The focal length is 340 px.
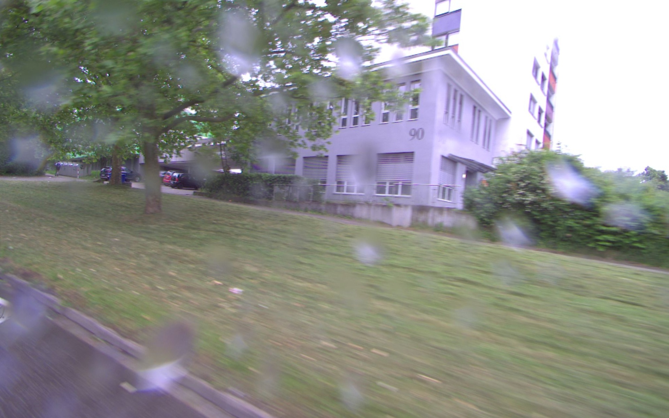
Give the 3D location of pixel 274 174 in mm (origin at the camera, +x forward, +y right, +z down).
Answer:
(25052, -4498, -3095)

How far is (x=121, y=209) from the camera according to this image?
1282cm

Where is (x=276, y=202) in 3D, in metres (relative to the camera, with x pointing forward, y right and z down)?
(20.95, -3.60, -0.96)

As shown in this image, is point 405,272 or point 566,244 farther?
point 566,244

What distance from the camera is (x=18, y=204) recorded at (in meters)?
12.2

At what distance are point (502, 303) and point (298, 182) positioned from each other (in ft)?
53.1

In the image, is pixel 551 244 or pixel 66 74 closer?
pixel 66 74

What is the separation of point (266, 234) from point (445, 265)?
15.4 feet

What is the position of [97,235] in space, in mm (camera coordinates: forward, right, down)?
(7571, -5255, 371)

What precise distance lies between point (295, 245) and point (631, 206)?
11.8 metres

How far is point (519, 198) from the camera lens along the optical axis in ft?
43.2

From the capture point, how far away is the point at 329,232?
1033cm

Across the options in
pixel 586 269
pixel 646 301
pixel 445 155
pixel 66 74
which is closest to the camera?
pixel 66 74

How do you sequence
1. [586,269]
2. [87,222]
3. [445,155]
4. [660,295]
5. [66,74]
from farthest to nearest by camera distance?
[445,155] → [87,222] → [586,269] → [660,295] → [66,74]

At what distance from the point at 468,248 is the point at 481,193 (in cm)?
691

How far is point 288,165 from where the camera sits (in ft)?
79.3

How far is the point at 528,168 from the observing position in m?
13.5

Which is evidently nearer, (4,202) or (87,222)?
(87,222)

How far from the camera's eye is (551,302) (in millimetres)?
5201

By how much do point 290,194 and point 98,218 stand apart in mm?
11242

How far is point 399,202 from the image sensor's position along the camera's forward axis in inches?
716

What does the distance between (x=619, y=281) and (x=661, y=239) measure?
22.7 ft

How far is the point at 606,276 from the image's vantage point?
7.69 meters
